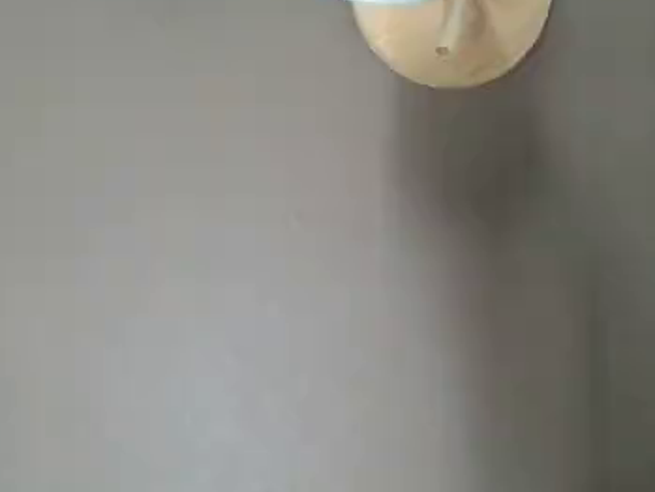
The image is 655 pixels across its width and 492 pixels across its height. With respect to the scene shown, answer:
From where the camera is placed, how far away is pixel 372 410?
0.586 m

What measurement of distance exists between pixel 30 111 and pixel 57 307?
15.6cm

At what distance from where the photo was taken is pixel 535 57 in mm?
570

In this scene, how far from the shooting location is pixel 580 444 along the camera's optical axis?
0.580 metres

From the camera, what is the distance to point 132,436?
59.4cm

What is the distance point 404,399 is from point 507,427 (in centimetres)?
8.8

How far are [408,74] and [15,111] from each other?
310 millimetres

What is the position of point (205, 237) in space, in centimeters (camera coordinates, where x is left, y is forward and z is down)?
(9.7, 58.6, -0.6)

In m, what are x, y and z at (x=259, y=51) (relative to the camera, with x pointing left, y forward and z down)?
(0.052, 0.579, -0.150)

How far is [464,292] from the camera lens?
0.579 m

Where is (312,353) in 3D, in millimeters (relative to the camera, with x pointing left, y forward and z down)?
(12, 586, 88)

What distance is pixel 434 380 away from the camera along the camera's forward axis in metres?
0.583

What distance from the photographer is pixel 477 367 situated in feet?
1.906

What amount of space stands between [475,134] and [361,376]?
21.3cm

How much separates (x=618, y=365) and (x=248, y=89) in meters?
0.368

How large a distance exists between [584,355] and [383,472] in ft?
0.620

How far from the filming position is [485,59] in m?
0.560

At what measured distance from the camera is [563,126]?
57.2 centimetres
